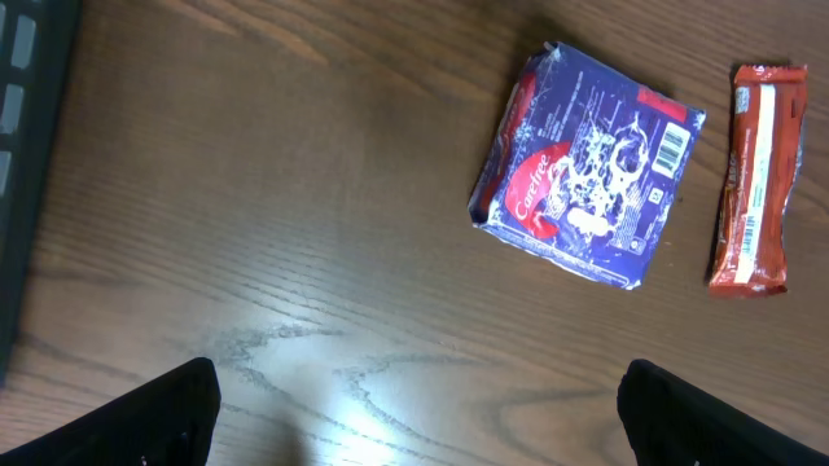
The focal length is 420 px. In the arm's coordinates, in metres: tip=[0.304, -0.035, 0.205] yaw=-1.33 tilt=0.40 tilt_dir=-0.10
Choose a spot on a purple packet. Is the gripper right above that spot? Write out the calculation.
Purple packet: at (574, 193)
Where the gripper would land: (375, 256)
Error right in the picture ≈ 0.120 m
Error up in the picture ≈ 0.046 m
Picture right, in the arm's axes = (cos(yaw), sin(yaw)) = (cos(-1.33), sin(-1.33)) = (0.238, -0.971)
Picture up, in the arm's axes = (-sin(yaw), cos(yaw)) = (0.971, 0.238)
Move = error right × picture right + error up × picture up = 0.120 × (0.238, -0.971) + 0.046 × (0.971, 0.238) = (0.073, -0.106) m
Goal = tip + move = (0.304, -0.035) + (0.073, -0.106) = (0.377, -0.141) m
Distance to move = √(0.073² + (-0.106)²) = 0.129 m
Lined up (within 0.02 m)? 0.129 ≥ 0.02, so no
